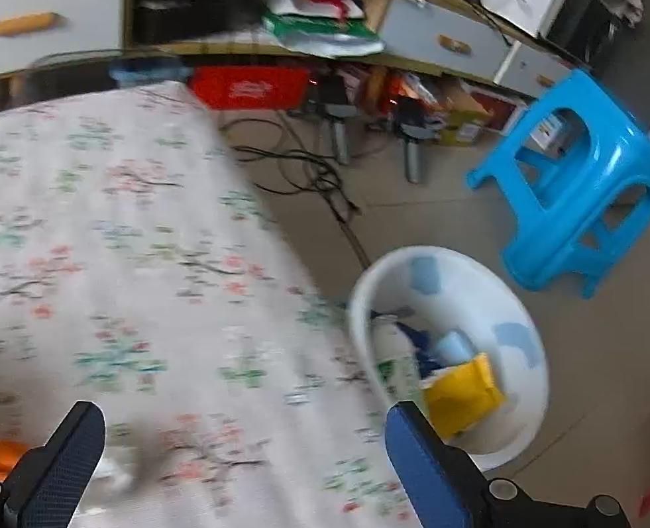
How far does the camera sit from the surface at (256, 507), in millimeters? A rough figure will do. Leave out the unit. 170
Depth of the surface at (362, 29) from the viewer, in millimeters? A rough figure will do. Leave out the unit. 787
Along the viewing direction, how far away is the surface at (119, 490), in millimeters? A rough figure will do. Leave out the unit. 151
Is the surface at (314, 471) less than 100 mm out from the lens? nope
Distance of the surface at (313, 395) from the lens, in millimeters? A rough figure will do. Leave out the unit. 217
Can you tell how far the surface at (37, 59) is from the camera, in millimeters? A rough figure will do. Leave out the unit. 500
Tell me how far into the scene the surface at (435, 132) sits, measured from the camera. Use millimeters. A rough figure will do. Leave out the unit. 1010
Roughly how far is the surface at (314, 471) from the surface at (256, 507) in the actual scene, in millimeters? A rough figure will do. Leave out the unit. 36
